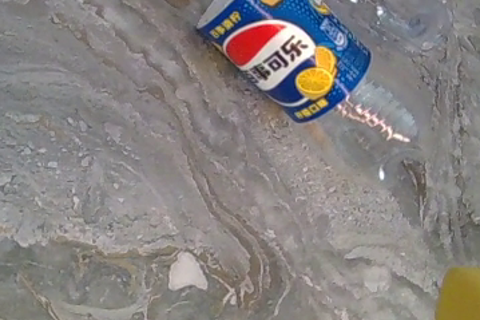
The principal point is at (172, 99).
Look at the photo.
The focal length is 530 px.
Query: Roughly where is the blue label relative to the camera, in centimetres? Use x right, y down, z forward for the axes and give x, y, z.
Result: (5.1, -3.3, 25.5)
